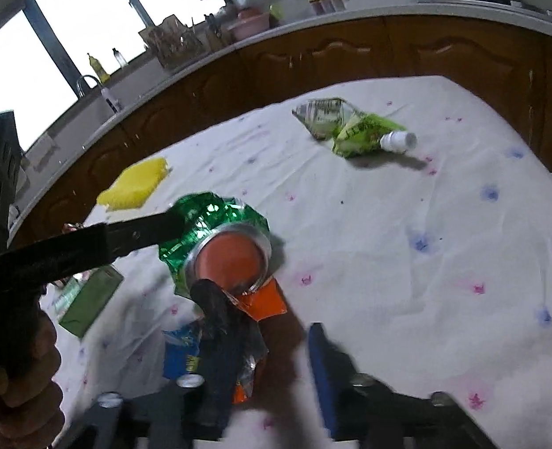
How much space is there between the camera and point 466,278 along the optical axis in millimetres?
115

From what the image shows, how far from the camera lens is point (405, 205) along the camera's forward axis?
168mm

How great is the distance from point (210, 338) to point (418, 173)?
0.591ft

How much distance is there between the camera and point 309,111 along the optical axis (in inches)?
10.06

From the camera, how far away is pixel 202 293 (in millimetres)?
115

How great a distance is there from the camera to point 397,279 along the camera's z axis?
134mm

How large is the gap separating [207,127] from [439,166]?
4.250 ft

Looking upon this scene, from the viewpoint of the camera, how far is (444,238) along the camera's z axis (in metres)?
0.14

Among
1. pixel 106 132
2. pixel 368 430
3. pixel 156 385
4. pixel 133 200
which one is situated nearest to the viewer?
pixel 368 430

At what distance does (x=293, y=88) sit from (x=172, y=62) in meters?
0.85

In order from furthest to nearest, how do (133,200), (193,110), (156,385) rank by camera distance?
(193,110) → (133,200) → (156,385)

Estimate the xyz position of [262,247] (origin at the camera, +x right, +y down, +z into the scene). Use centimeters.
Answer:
(-0.8, 1.4, 16.3)

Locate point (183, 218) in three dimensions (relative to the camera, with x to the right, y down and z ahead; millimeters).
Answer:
(-63, -5, 180)

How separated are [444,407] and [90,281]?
283 millimetres

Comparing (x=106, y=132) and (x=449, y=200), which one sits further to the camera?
(x=106, y=132)

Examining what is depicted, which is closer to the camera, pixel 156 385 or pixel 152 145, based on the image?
pixel 156 385

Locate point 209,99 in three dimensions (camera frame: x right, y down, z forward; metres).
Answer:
(-0.331, -0.645, 1.257)

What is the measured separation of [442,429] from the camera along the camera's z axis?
4.8 centimetres

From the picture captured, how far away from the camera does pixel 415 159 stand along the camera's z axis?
0.20 meters

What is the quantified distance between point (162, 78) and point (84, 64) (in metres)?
0.63

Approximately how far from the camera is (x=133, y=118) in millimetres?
1111

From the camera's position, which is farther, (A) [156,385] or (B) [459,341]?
(A) [156,385]

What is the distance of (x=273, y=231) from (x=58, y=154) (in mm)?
1838
